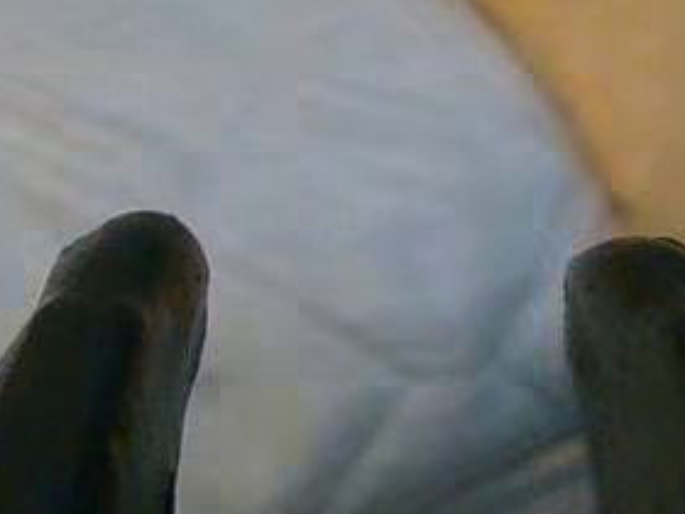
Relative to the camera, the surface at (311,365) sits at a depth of 325 mm.
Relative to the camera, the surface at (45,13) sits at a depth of 418 mm.
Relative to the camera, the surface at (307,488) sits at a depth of 321 mm.
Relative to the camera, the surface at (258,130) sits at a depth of 361 mm.
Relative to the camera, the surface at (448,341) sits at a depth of 342 mm.
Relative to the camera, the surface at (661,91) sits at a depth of 372 mm.
